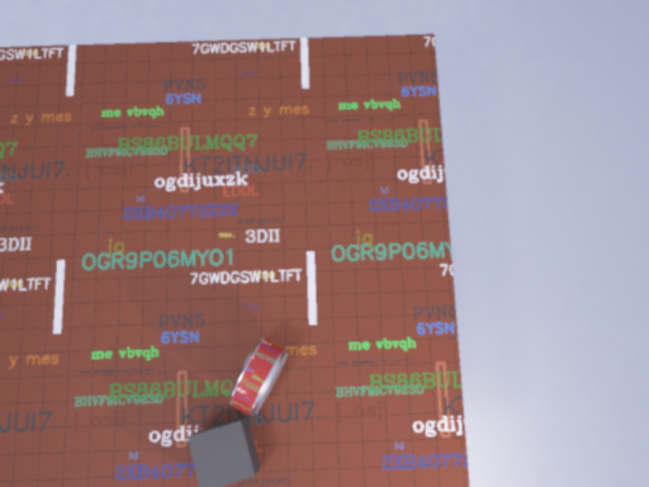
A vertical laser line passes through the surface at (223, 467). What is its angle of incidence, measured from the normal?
0°
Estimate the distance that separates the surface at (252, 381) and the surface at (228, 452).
85 mm
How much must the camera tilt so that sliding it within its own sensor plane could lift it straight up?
79°
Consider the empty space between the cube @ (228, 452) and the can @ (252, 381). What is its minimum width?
8 mm
